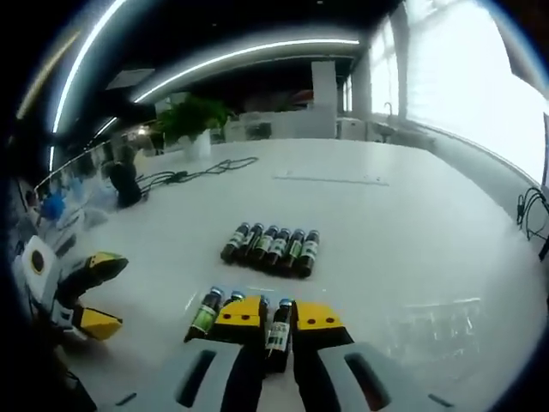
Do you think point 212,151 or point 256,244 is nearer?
point 256,244

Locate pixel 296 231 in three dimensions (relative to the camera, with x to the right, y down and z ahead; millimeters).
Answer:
(16, 27, 239)

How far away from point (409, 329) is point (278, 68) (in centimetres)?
525.7

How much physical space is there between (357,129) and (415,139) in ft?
4.312

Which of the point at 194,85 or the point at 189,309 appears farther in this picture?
the point at 194,85

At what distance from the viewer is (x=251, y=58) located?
3.122m

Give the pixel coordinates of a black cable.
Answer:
(206, 167)

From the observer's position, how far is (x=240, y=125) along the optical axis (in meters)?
3.942

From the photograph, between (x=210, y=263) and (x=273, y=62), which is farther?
(x=273, y=62)

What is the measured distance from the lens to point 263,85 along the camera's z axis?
13.027 feet

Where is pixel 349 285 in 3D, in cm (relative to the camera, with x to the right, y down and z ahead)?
(7.1, 8.1, 17.7)

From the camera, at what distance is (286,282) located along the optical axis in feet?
0.617

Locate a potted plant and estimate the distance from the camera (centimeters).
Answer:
(192,116), 61.9 centimeters

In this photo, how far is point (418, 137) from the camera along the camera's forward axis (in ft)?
3.880

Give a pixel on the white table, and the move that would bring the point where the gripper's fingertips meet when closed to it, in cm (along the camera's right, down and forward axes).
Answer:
(386, 223), offset (15.4, -3.5, 13.4)

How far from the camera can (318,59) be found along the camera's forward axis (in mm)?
3419

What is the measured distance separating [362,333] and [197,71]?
198.52 inches

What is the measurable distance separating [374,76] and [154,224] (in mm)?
3780

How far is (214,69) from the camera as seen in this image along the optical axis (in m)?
3.211

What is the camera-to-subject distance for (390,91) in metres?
1.879

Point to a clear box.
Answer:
(192, 302)
